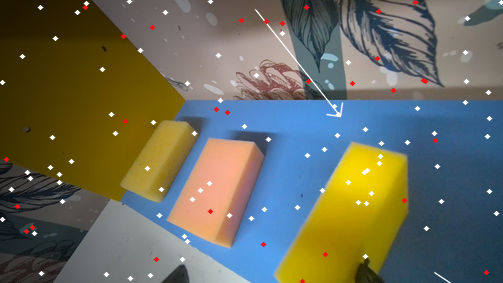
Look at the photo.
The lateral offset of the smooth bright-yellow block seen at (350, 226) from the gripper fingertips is 4.2 centimetres right.
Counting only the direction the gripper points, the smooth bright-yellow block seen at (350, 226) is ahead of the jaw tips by 1.2 centimetres.
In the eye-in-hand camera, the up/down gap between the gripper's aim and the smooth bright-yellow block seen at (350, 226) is 1.6 centimetres up.
